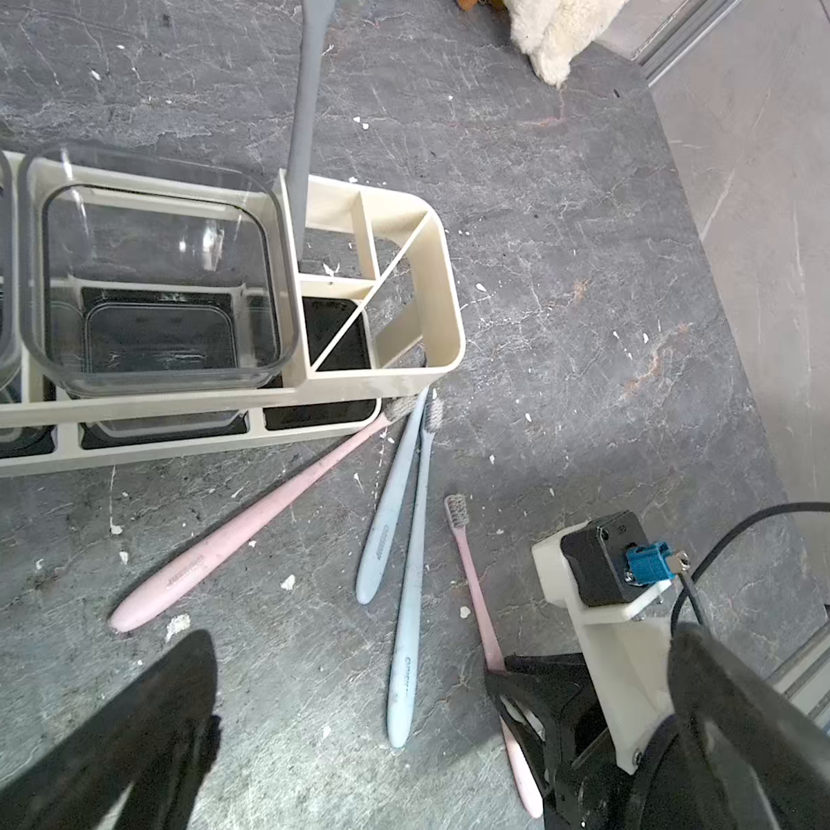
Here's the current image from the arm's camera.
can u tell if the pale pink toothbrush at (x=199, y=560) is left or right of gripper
left
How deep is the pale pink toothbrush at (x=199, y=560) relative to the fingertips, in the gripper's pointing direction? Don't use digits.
ten centimetres
